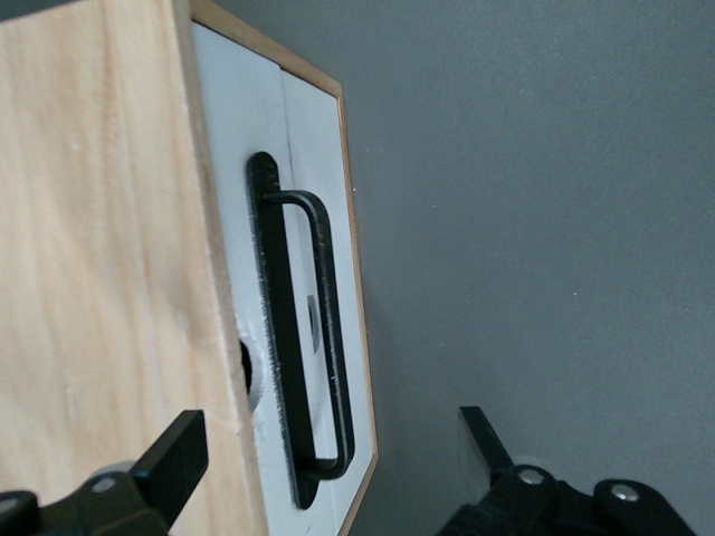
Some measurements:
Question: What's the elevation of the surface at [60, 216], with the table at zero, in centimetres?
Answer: 21.3 centimetres

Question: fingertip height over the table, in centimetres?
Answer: 22.9 centimetres

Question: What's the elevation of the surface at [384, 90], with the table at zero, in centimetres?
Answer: 0.0 centimetres

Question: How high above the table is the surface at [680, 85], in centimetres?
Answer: 0.0 centimetres

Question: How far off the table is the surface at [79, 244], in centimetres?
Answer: 21.3 centimetres

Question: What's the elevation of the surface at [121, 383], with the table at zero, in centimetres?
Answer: 21.2 centimetres

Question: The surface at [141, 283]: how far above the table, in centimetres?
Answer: 21.3 centimetres

